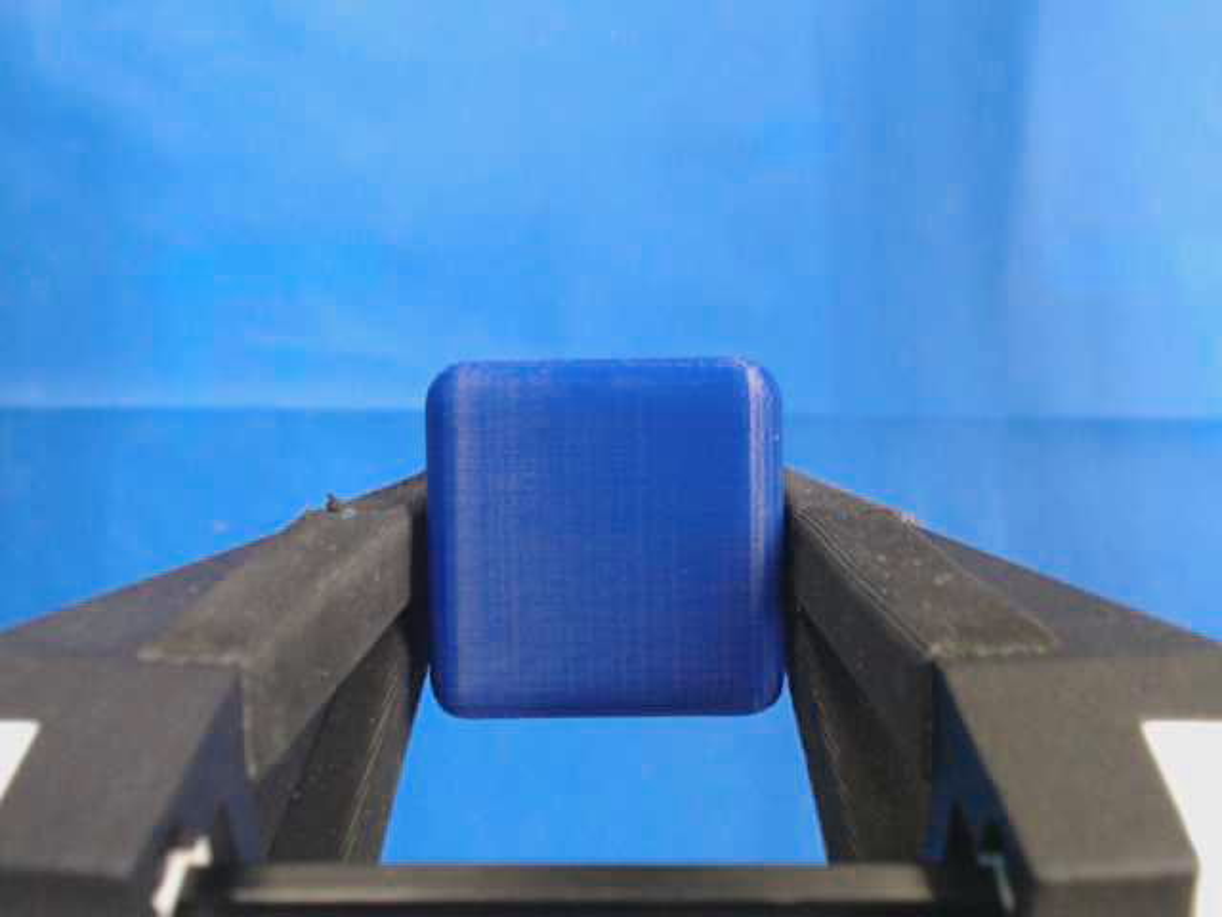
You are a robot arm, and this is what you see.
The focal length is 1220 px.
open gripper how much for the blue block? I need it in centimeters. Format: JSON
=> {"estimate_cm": 4.0}
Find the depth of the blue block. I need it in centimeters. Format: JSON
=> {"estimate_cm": 13.7}
